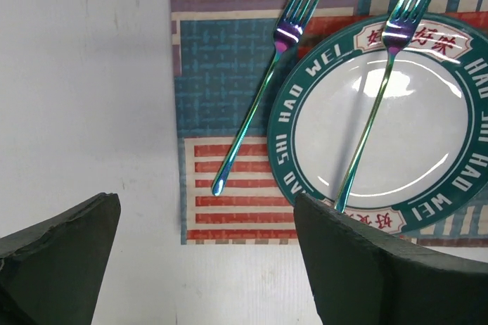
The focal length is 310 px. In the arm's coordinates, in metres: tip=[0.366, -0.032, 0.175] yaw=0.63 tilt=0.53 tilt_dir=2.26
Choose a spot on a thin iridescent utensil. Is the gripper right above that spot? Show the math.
Thin iridescent utensil: at (403, 22)
Going straight down, the gripper lands at: (212, 124)
Gap right in the image ≈ 0.149 m
Gap up in the image ≈ 0.088 m
Image right, in the arm's axes = (cos(yaw), sin(yaw)) = (cos(0.63), sin(0.63)) = (0.808, 0.589)
Image up, in the arm's axes = (-sin(yaw), cos(yaw)) = (-0.589, 0.808)
Move = gap right × image right + gap up × image up = 0.149 × (0.808, 0.589) + 0.088 × (-0.589, 0.808) = (0.069, 0.159) m
Target = tip + move = (0.366, -0.032) + (0.069, 0.159) = (0.435, 0.127) m
Length of the move = √(0.069² + 0.159²) = 0.173 m
Lined up (within 0.02 m)? 0.173 ≥ 0.02, so no
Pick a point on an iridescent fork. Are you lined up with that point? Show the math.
Iridescent fork: at (293, 20)
Going straight down, the gripper lands at: (212, 124)
Gap right in the image ≈ 0.069 m
Gap up in the image ≈ 0.091 m
Image right, in the arm's axes = (cos(yaw), sin(yaw)) = (cos(0.63), sin(0.63)) = (0.808, 0.589)
Image up, in the arm's axes = (-sin(yaw), cos(yaw)) = (-0.589, 0.808)
Move = gap right × image right + gap up × image up = 0.069 × (0.808, 0.589) + 0.091 × (-0.589, 0.808) = (0.002, 0.114) m
Target = tip + move = (0.366, -0.032) + (0.002, 0.114) = (0.368, 0.082) m
Length of the move = √(0.002² + 0.114²) = 0.114 m
Lined up (within 0.02 m)? 0.114 ≥ 0.02, so no
